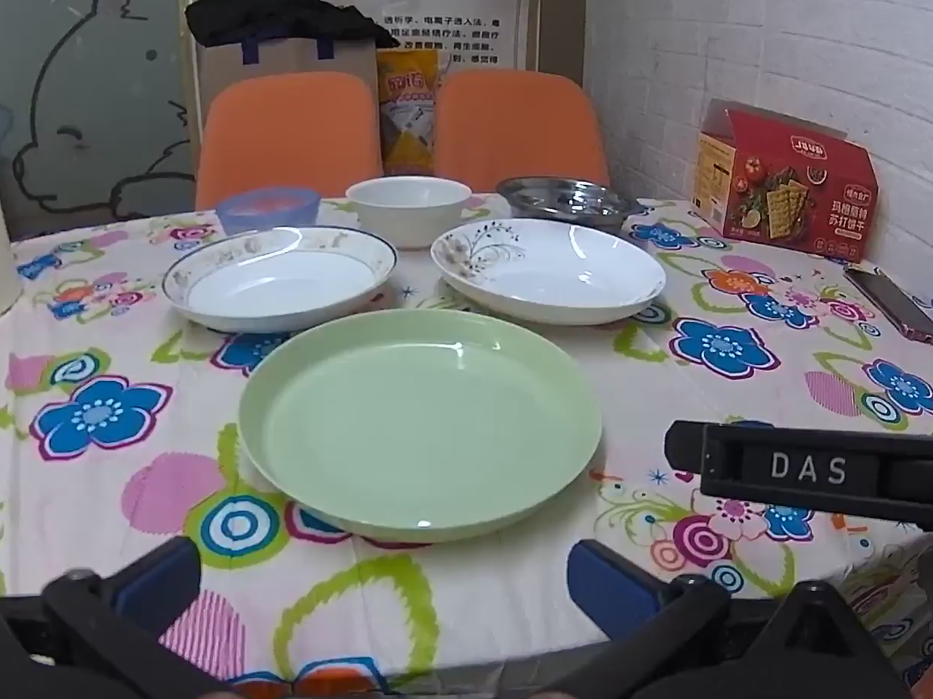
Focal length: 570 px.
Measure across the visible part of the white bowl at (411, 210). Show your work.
True size ≈ 9.3 cm
Edge pixels: (354, 211), (462, 214)
Apparent size = √((462 − 354)² + (214 − 211)²) = 108 px
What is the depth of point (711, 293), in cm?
42.2
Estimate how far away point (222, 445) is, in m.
0.274
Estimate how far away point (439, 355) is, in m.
0.335
